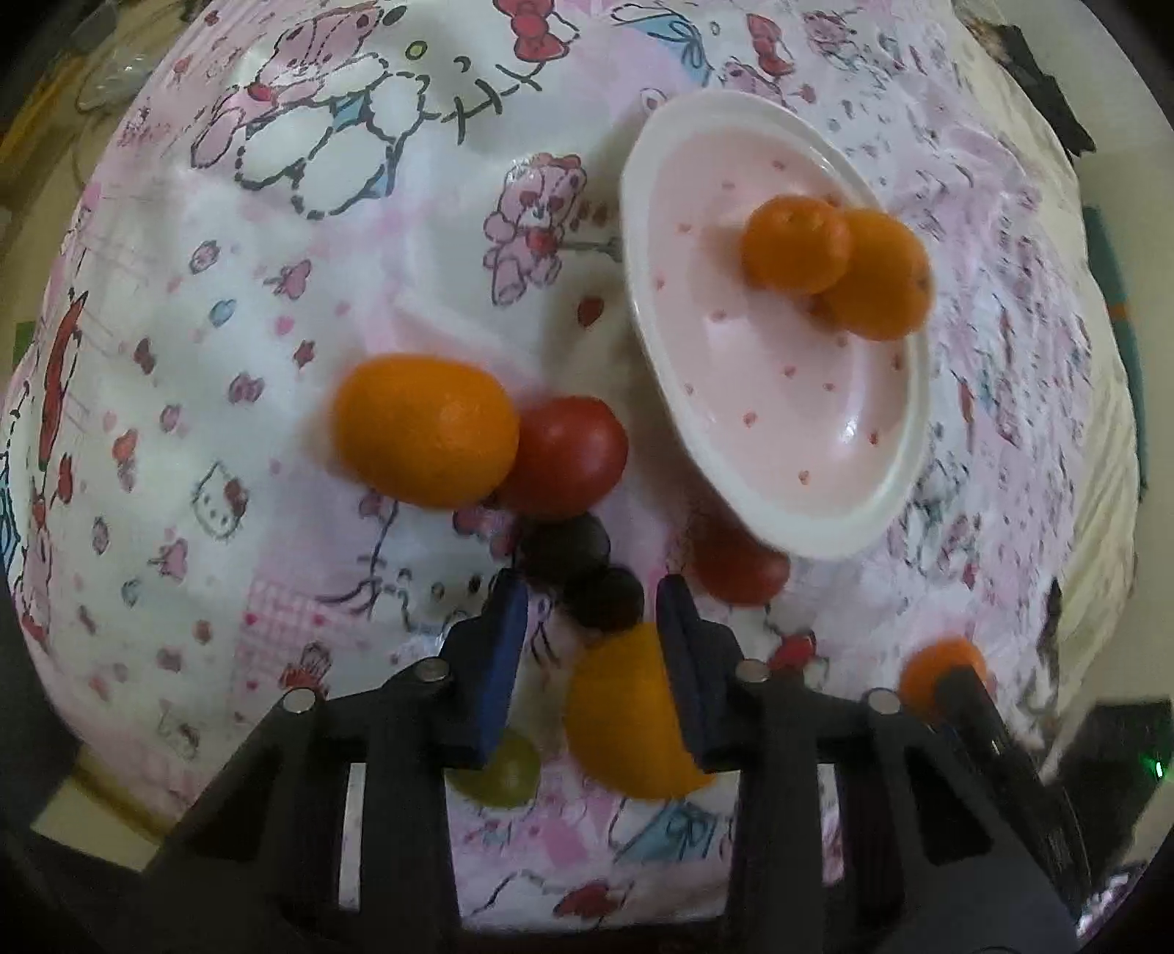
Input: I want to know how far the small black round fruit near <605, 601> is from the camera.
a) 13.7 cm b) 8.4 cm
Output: a
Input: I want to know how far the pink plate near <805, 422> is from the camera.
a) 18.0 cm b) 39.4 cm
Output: a
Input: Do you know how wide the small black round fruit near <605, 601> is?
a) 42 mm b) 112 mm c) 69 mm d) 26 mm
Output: d
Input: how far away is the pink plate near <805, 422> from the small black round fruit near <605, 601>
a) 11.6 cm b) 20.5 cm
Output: a
